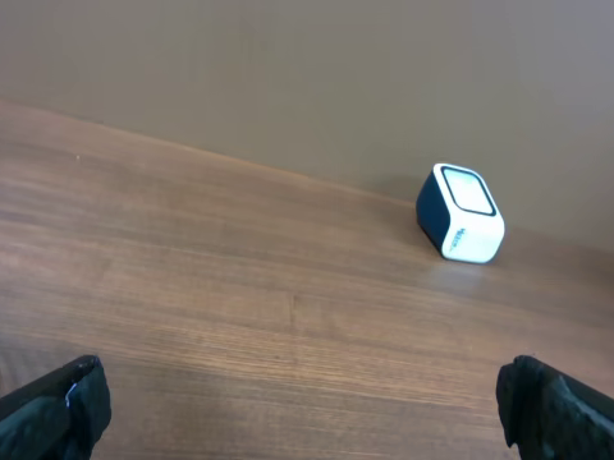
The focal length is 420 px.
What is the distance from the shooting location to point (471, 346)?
409 millimetres

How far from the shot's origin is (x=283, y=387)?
11.99 inches

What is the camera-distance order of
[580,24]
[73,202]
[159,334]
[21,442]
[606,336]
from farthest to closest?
[580,24]
[606,336]
[73,202]
[159,334]
[21,442]

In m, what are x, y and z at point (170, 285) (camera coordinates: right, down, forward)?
(-0.118, 0.048, 0.358)

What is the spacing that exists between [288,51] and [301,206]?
0.203 meters

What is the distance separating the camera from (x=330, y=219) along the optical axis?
54.5cm

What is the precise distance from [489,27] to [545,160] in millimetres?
237

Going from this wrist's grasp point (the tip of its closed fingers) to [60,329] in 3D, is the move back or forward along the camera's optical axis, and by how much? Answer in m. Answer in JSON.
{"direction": "forward", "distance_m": 0.196}

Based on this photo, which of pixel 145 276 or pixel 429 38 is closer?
pixel 145 276

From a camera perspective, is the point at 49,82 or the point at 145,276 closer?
the point at 145,276

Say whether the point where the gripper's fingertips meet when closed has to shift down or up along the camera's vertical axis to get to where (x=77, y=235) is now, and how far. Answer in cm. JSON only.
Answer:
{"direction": "up", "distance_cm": 2.9}

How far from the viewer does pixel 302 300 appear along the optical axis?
0.393m

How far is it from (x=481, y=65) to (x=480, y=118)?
75 mm

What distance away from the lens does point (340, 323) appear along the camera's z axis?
38.3 centimetres

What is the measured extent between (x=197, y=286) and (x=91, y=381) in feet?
0.931

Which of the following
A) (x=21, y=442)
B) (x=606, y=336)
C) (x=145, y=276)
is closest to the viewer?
(x=21, y=442)

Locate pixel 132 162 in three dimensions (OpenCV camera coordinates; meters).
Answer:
(-0.218, -0.084, 0.519)

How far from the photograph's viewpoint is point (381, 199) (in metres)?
0.645

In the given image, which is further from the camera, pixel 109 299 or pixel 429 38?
pixel 429 38

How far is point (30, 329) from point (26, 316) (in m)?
0.013

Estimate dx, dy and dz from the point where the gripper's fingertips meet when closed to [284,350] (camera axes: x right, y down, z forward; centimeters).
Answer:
(-1.8, 6.4, 24.0)

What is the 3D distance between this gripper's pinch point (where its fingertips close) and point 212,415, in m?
0.205

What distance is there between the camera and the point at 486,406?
348 millimetres

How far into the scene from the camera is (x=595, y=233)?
73.6 centimetres

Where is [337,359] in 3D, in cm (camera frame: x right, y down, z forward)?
(2.5, 10.7, 34.3)

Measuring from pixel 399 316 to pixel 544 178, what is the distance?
422 millimetres

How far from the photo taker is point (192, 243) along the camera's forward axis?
418 millimetres
